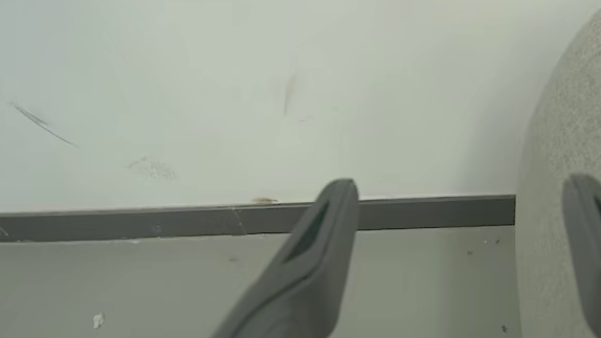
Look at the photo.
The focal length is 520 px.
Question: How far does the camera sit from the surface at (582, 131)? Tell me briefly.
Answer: The camera is separated from the surface at (582, 131) by 0.194m.

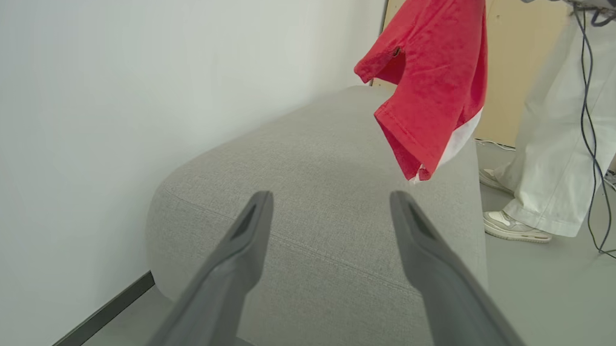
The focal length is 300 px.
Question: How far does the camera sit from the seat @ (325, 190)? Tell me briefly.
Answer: The camera is separated from the seat @ (325, 190) by 0.480m.

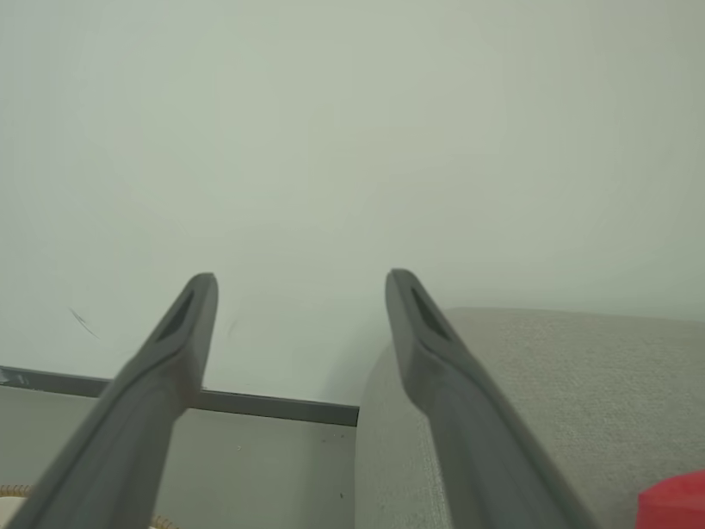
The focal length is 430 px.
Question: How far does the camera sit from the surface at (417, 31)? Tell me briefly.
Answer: The camera is separated from the surface at (417, 31) by 0.437m.

